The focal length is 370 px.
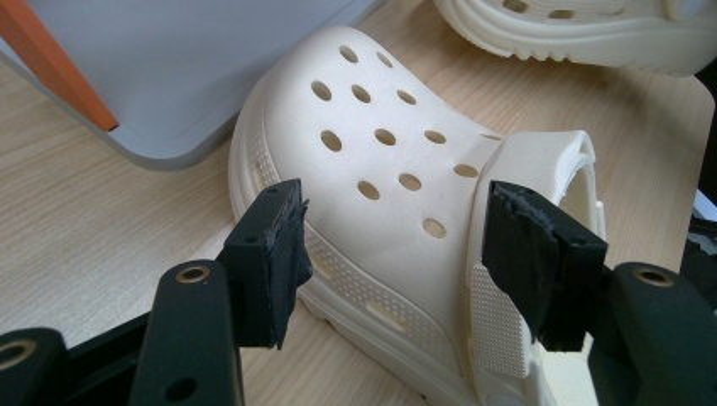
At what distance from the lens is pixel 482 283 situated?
0.328 feet

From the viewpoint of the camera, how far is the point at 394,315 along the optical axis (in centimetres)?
14.4

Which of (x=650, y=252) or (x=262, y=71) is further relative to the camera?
(x=650, y=252)

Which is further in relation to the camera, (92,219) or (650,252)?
(650,252)

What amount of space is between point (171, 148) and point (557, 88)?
12.27 inches

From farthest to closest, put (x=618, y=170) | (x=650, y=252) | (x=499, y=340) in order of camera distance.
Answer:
(x=618, y=170)
(x=650, y=252)
(x=499, y=340)

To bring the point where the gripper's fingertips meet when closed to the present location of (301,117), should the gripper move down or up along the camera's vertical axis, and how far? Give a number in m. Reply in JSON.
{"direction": "up", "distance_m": 0.035}

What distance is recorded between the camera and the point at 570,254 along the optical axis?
0.069 metres

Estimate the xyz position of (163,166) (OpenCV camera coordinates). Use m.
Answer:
(-0.094, -0.018, 0.175)

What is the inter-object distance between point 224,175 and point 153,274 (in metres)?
0.058

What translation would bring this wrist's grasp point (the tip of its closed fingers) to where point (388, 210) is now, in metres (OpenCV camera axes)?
(0.001, 0.001, 0.025)

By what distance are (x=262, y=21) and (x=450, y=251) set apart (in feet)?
0.615

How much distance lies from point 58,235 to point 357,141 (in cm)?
13.2

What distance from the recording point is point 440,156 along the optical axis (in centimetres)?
14.3

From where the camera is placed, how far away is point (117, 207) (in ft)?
0.540

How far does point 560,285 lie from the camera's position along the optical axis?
2.84 inches

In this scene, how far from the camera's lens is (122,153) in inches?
6.74

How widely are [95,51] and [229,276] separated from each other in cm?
17.8

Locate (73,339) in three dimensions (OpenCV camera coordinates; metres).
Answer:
(-0.110, 0.053, 0.141)

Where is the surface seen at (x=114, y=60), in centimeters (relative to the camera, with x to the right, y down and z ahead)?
(-12.4, -7.2, 18.4)

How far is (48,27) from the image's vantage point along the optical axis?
0.180 m

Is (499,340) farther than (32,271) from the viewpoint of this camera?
No

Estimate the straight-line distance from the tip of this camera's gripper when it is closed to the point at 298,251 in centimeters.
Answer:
3.2

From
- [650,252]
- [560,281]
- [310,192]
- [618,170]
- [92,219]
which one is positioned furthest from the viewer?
[618,170]

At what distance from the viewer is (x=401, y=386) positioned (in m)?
0.176

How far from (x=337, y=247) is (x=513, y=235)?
0.070 meters

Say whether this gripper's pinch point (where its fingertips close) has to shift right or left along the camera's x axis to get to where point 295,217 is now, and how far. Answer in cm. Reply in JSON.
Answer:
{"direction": "left", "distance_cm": 2.6}
